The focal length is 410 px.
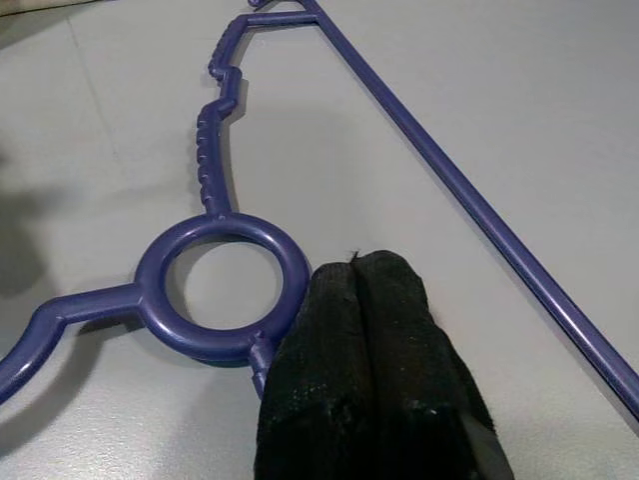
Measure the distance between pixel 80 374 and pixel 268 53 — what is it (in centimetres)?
15.6

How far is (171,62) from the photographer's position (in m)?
0.183

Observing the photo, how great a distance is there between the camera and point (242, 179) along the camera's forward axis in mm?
138

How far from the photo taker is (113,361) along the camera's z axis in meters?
0.099

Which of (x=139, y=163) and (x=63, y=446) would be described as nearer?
(x=63, y=446)

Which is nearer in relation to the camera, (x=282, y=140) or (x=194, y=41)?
(x=282, y=140)

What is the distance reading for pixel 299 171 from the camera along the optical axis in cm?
14.1

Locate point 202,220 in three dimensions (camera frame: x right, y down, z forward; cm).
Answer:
(-3.5, -0.4, 12.1)

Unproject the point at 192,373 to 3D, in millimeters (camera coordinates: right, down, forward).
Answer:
(-30, 34, 98)

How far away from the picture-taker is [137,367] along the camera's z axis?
3.87 inches

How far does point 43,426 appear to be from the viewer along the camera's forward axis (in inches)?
3.53

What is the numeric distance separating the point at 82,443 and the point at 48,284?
1.79 inches

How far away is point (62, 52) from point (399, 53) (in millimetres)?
160

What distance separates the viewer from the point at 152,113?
0.524 feet

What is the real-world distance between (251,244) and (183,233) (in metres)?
0.020

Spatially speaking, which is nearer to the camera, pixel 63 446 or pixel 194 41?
pixel 63 446

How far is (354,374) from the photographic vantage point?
0.060 m

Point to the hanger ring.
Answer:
(223,287)
